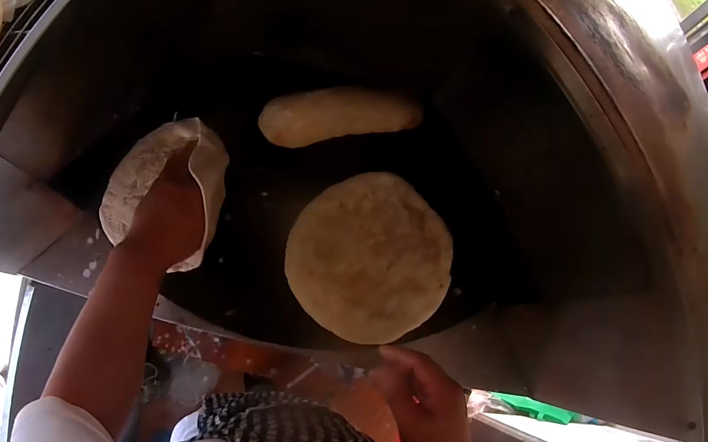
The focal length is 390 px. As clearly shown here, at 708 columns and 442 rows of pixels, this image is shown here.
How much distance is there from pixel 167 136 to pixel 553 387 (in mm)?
625

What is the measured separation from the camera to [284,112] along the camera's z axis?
0.454 meters

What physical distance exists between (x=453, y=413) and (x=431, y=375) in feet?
0.142

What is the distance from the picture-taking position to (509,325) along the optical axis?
0.493m

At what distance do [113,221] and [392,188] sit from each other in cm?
35.8

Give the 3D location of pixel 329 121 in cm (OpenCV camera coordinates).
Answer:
(-2.7, -12.2, 45.7)

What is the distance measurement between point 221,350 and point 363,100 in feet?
3.075

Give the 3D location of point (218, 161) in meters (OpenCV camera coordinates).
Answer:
(-0.157, -0.074, 0.433)

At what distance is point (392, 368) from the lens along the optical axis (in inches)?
14.09

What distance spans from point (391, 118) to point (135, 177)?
0.341 meters

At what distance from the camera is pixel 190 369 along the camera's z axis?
3.783ft

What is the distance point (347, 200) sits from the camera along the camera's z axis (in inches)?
18.38

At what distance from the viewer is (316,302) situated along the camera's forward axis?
431 millimetres

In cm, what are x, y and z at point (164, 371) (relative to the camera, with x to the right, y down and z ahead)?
(-64.3, 50.4, 112.5)

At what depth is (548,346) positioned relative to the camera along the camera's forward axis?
46.3cm

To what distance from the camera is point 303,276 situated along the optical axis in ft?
1.437

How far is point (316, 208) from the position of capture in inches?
18.10
